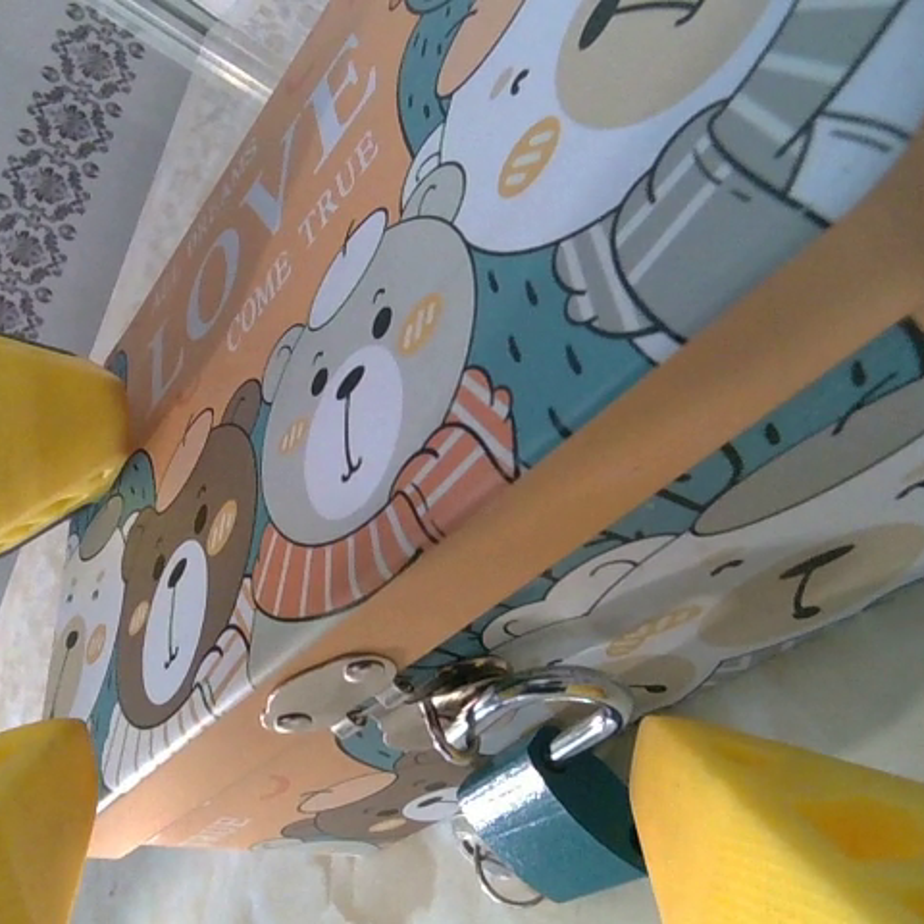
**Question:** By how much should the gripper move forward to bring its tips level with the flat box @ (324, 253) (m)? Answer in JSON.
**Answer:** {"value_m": 0.049}

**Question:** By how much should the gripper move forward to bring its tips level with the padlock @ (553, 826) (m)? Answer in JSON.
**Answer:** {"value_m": 0.008}

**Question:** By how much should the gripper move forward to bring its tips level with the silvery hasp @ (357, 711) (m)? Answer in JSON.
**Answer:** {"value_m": 0.009}

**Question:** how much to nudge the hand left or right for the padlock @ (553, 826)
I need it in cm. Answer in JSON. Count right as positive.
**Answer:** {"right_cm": 2.8}

